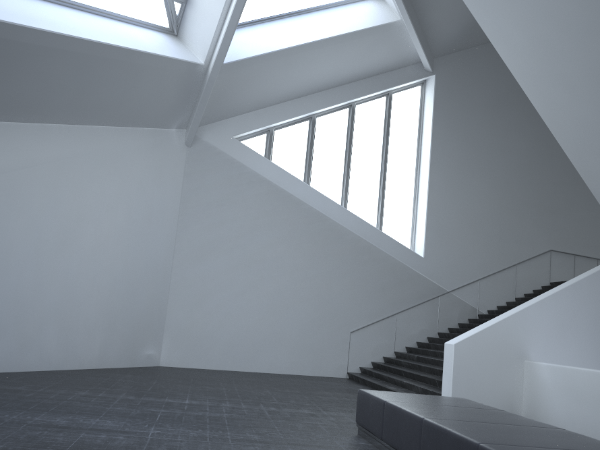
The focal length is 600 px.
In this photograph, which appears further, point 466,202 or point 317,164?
point 466,202

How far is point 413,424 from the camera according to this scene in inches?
228

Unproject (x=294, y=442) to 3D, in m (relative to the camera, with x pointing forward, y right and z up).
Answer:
(6.75, -0.06, -2.47)

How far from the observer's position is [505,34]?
36.2 ft

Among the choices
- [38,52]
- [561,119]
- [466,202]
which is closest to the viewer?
[38,52]

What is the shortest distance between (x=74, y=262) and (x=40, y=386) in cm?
332

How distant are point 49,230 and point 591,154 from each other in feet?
34.8

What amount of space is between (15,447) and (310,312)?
37.8ft

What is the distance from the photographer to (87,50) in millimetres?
10651

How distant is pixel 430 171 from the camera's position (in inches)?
734

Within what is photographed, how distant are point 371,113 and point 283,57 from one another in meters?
4.49

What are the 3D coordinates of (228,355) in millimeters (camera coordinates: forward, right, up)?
(15255, -1827, -3360)

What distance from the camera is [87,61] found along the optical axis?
10859mm

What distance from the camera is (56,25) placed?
10034 mm

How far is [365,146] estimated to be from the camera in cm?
1845

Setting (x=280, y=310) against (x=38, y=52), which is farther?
(x=280, y=310)

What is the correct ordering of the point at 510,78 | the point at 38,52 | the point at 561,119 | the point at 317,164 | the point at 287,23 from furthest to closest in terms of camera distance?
the point at 510,78
the point at 317,164
the point at 287,23
the point at 561,119
the point at 38,52

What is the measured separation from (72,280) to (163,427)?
5884 mm

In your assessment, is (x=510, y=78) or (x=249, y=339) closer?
(x=249, y=339)

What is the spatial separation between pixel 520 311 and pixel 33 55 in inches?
380

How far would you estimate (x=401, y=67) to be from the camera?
18.6 metres

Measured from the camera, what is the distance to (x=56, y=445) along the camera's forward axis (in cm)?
544

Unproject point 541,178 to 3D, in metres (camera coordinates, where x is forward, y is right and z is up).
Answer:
(20.64, 8.25, 1.58)
